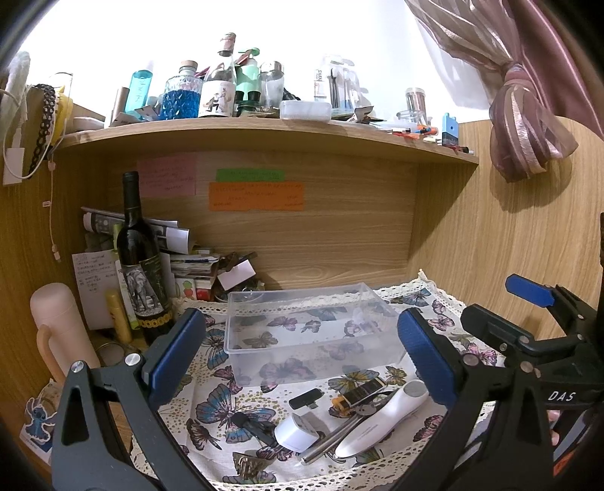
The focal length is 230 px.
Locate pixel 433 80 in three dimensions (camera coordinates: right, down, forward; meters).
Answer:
(0.377, -0.465, 0.457)

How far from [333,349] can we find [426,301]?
347mm

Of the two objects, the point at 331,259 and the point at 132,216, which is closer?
the point at 132,216

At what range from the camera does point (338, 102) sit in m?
0.434

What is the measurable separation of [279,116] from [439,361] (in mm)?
281

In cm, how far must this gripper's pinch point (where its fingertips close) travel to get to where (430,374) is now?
8.1

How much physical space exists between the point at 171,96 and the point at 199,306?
360 millimetres

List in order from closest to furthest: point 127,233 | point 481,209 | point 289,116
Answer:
point 289,116, point 127,233, point 481,209

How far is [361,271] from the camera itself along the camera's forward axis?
59.9 cm

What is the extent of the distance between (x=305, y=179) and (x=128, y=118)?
37.8 cm

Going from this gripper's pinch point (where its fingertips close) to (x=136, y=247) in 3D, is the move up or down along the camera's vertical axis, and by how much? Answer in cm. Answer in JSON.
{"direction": "up", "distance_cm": 3.0}

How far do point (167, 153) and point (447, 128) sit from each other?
23.67 inches

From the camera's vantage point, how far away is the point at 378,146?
341 mm

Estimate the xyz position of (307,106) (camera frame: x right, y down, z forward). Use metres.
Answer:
(0.006, -0.163, 0.241)

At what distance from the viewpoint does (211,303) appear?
39.8 cm

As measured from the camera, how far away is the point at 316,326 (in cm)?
42.4

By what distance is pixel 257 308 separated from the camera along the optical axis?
433 mm

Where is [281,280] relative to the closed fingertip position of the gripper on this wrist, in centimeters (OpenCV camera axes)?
(-4.8, 5.4, 41.9)

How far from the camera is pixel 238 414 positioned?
206mm

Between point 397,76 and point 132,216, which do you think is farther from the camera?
point 397,76

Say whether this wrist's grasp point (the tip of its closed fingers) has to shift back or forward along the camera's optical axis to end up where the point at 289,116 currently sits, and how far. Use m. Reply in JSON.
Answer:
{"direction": "forward", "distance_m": 0.118}

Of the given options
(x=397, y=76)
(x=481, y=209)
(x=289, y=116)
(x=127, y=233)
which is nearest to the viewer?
(x=289, y=116)

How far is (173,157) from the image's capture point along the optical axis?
0.414 meters

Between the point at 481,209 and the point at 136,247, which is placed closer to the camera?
the point at 136,247

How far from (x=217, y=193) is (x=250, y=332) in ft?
0.952

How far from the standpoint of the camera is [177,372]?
0.232 ft

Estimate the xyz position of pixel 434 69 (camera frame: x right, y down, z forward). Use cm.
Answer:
(38.1, -50.0, 43.9)
